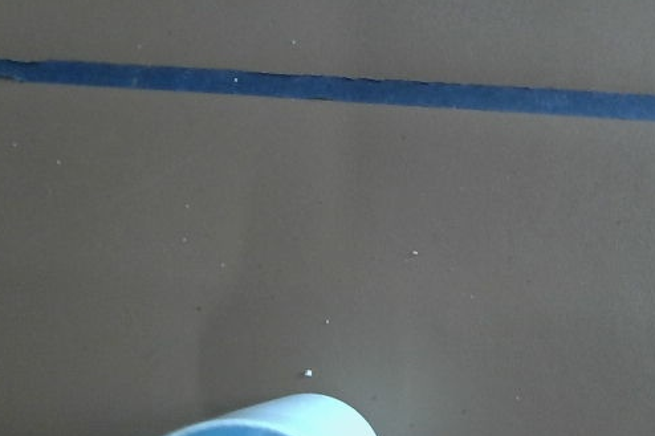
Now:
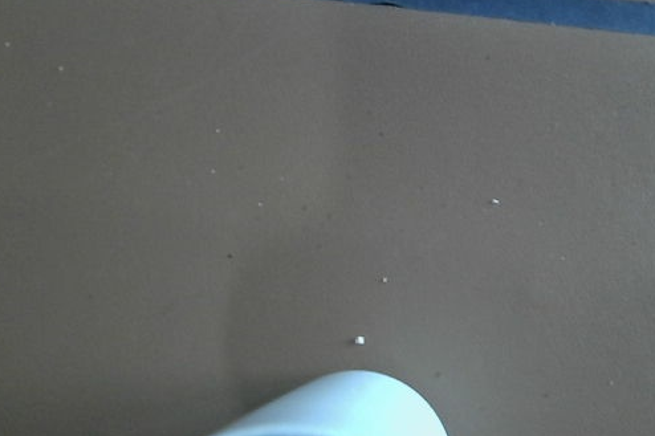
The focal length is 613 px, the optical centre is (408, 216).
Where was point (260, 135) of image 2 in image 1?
[222, 208]
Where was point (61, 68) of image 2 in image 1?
[59, 161]
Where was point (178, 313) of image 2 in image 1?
[159, 358]
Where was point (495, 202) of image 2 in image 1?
[414, 253]
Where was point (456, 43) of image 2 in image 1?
[377, 126]
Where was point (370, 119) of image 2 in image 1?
[311, 191]
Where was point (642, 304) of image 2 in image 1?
[538, 331]
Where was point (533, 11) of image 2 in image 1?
[437, 98]
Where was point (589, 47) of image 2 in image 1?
[483, 124]
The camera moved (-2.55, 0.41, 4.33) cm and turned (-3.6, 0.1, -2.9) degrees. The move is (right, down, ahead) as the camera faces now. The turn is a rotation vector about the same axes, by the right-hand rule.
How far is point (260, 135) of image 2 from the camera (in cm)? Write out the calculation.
Match in image 1: (222, 208)
Lens distortion: small
Without the rotation = (222, 208) rotated by (3.6, -0.1, 2.9) degrees = (222, 160)
Parallax in x = 222 − 260 = -38 px
Pixels from centre = 222 − 408 = -186 px
Depth = (focal length × move right − pixels from centre × move ahead) ÷ parallax = (613 × (-2.55) − (-186) × 4.33) ÷ (-38) = (-1563.15 − (-805.38)) ÷ (-38) = -757.77 ÷ (-38) = 19.9 cm
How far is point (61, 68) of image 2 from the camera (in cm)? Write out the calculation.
Match in image 1: (59, 161)
Lens distortion: small
Without the rotation = (59, 161) rotated by (3.6, -0.1, 2.9) degrees = (59, 104)
Parallax in y = 104 − 68 = 36 px
Pixels from centre = 104 − 216 = -112 px
Depth = (focal length × move down − pixels from centre × move ahead) ÷ parallax = (613 × 0.41 − (-112) × 4.33) ÷ 36 = (251.33 − (-484.96)) ÷ 36 = 736.29 ÷ 36 = 20.5 cm
